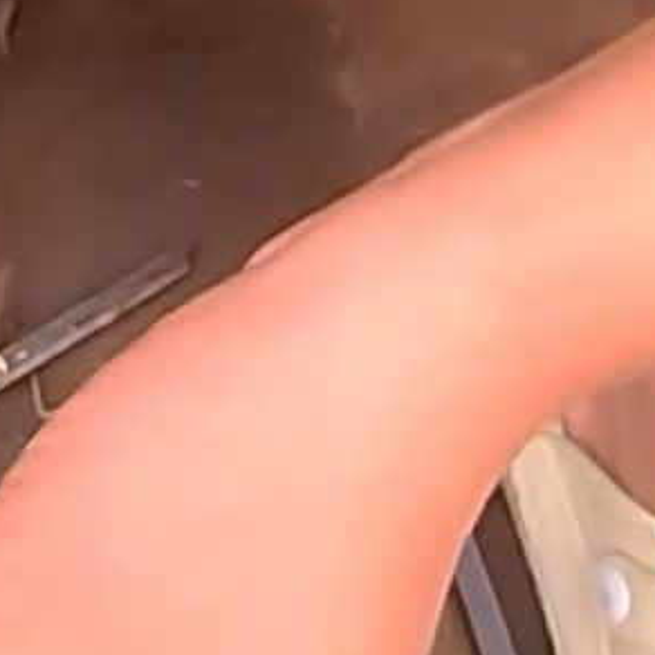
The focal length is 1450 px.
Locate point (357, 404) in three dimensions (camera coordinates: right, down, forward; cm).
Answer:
(0.4, 1.0, 17.9)

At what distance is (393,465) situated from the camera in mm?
180

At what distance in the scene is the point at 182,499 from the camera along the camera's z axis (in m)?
0.18

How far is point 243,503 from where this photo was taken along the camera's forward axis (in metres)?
0.18

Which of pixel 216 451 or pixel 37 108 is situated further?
pixel 37 108

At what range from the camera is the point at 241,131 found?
1.700ft

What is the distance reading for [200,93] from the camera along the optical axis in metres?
0.53

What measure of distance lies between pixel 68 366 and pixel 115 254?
0.147ft

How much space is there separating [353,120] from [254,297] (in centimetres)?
34.6

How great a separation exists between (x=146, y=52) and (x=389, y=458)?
0.38 metres

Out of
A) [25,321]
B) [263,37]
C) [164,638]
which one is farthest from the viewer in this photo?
[263,37]

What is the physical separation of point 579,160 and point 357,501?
4.9cm

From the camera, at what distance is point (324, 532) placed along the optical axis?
0.18 m

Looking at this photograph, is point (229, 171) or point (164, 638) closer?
point (164, 638)

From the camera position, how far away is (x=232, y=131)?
20.40 inches

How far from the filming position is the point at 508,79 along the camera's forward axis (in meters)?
0.54

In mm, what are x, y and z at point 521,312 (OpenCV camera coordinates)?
(24, -2, 179)

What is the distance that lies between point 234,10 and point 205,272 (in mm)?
110

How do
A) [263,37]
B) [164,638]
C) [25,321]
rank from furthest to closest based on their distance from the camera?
[263,37]
[25,321]
[164,638]

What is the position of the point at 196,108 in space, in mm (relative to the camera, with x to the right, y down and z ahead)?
(-47, -78, 523)

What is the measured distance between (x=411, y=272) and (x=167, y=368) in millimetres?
33

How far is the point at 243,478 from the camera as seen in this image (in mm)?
178

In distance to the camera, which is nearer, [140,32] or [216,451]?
[216,451]
